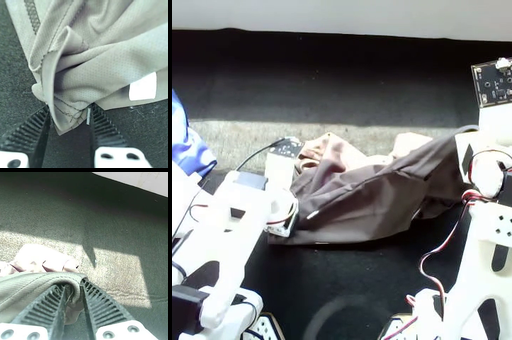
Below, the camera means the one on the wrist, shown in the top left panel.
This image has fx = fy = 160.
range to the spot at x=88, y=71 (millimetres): 122
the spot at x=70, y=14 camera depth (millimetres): 117
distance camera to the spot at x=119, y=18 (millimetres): 124
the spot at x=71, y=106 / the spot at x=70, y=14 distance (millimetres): 73
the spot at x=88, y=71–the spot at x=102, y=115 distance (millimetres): 34
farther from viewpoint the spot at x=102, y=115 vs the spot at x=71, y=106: spot at x=71, y=106
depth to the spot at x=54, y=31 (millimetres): 120
